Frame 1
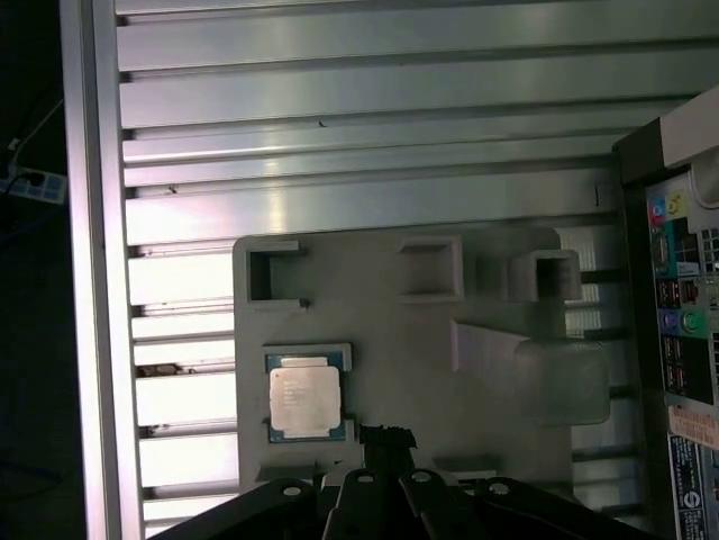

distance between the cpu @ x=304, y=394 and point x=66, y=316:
107.1 cm
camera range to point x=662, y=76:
30.8 cm
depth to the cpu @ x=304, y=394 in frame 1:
27.3 cm
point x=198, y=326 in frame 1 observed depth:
29.5 cm
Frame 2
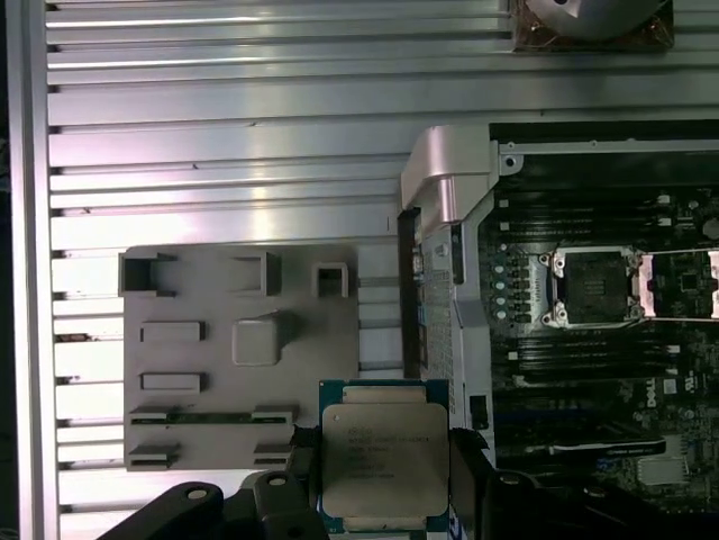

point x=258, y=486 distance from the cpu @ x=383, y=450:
5.3 cm
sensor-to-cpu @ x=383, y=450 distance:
15.0 cm
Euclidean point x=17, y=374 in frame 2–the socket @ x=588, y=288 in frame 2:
53.9 cm
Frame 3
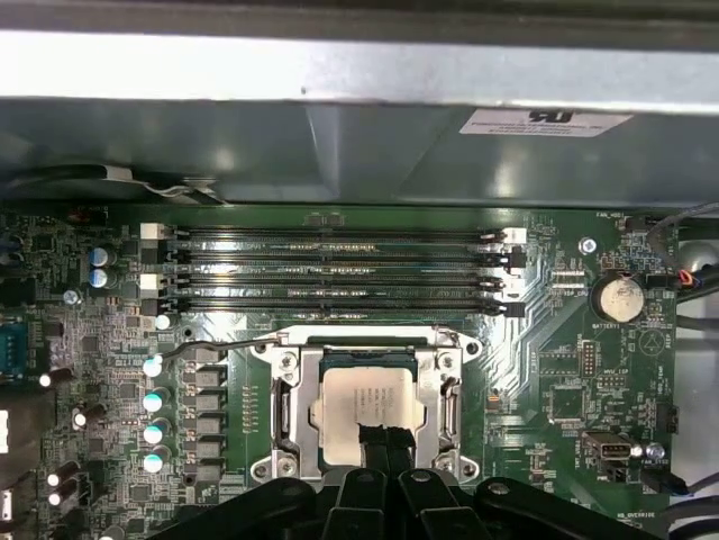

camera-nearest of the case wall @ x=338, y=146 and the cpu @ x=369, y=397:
The case wall
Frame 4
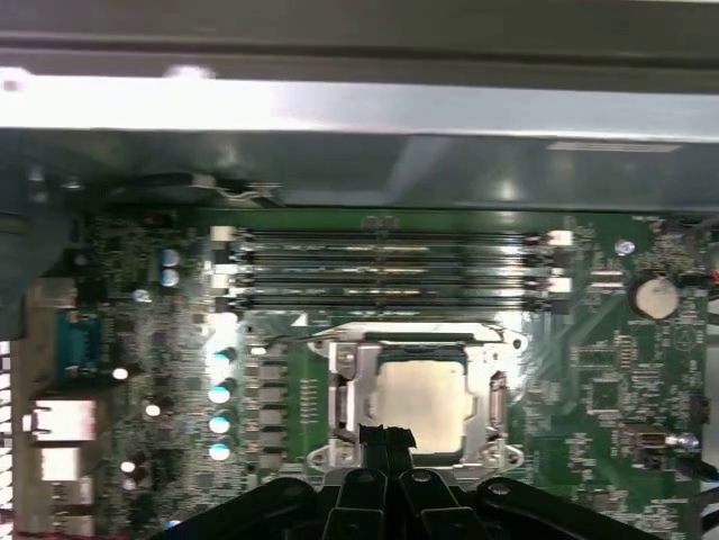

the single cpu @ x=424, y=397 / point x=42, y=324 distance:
17.0 cm
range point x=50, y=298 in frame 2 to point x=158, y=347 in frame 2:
11.6 cm
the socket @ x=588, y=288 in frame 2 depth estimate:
40.9 cm
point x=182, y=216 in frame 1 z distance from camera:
29.7 cm
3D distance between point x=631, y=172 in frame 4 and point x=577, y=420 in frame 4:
13.4 cm
